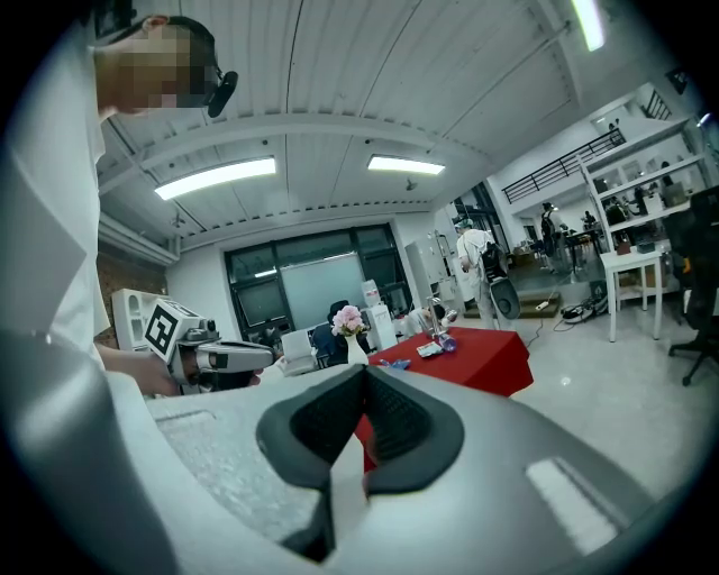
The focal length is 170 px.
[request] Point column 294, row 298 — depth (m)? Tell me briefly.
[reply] Somewhere near 3.08 meters.
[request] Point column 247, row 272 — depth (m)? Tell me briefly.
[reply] Somewhere near 2.88 meters.
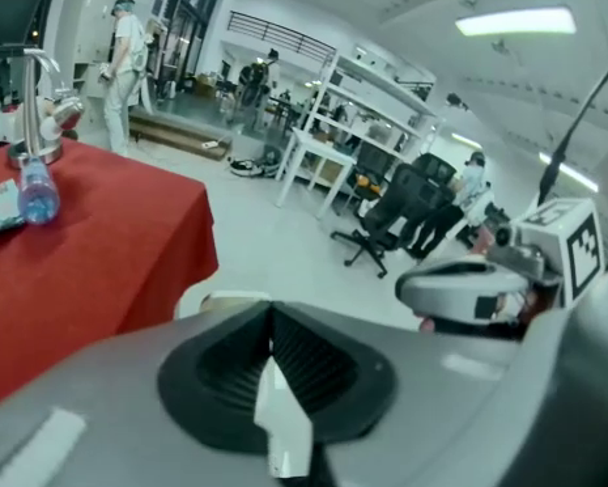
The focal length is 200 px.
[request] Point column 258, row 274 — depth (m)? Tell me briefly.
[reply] Somewhere near 1.34 meters.
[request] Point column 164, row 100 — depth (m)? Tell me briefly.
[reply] Somewhere near 2.76 meters.
